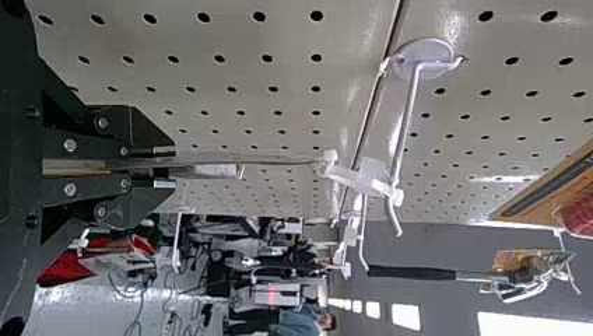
depth from camera for the spot at x=516, y=59
6.8 inches
Let me know how far beyond the spot at x=375, y=123 the spot at x=404, y=200 sits along the viewing direction.
6.9 inches
What is the distance between the camera and the spot at x=561, y=62?
6.7 inches
Please tell me the depth of the spot at x=499, y=144 as seen from the camera.
10.2 inches
